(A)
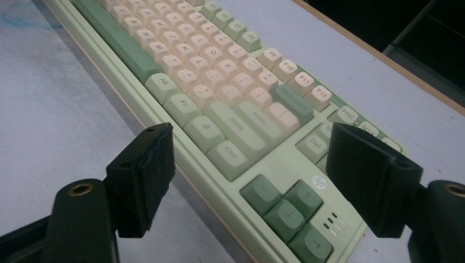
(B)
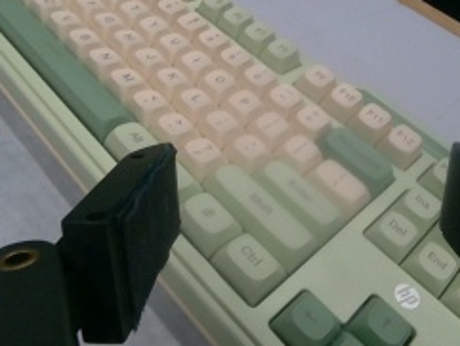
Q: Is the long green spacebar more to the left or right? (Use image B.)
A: left
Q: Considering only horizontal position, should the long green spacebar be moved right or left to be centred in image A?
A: right
